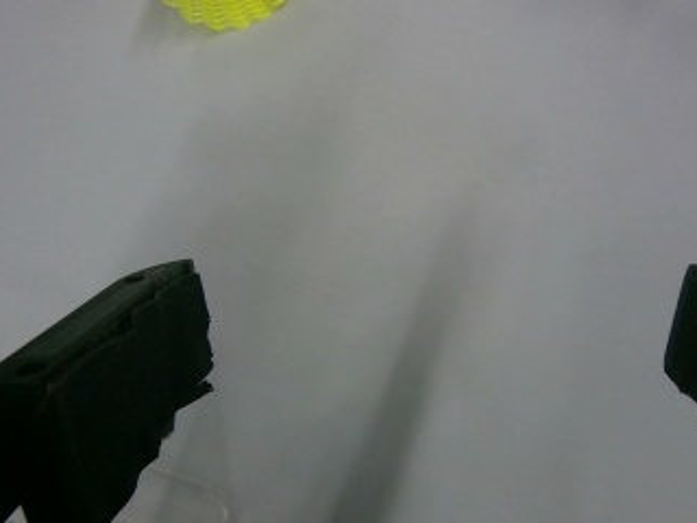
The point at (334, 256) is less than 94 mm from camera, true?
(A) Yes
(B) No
(B) No
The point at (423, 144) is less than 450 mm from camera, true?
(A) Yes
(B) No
(A) Yes
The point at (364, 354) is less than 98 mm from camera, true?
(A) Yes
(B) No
(B) No
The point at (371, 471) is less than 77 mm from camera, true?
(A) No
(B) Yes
(A) No
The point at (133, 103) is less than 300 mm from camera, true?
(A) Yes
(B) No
(A) Yes
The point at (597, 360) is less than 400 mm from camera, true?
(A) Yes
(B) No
(A) Yes
